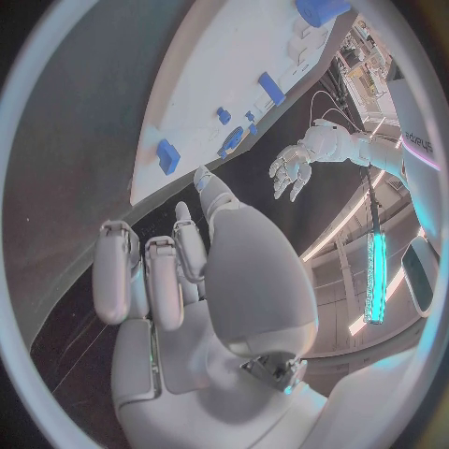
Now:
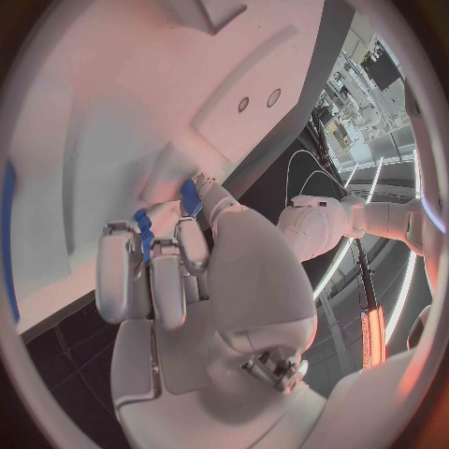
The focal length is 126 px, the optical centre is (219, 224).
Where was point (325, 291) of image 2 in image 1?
[341, 236]
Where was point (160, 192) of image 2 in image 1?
[259, 104]
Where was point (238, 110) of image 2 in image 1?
[291, 75]
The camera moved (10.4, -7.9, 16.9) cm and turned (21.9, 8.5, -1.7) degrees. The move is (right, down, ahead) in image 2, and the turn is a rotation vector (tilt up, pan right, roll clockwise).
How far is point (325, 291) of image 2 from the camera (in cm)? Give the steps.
Match in image 1: (341, 236)
Lens distortion: too large to triangulate
Depth by eye ≈ 201.7 cm
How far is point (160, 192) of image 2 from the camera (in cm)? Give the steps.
Match in image 1: (259, 104)
Lens distortion: too large to triangulate
Depth by eye ≈ 10.8 cm
